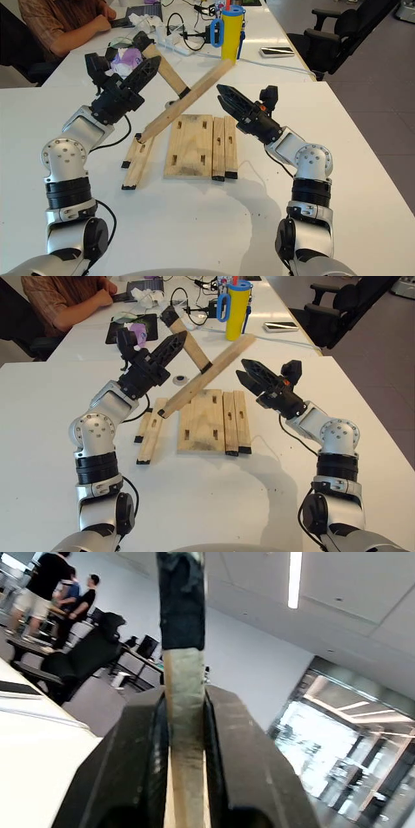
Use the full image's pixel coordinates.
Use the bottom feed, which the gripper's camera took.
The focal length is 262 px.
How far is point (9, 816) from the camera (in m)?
0.366
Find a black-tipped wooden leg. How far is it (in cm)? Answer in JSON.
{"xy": [183, 595], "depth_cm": 7.1}
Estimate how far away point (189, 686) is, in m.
0.079
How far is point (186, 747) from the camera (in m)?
0.085
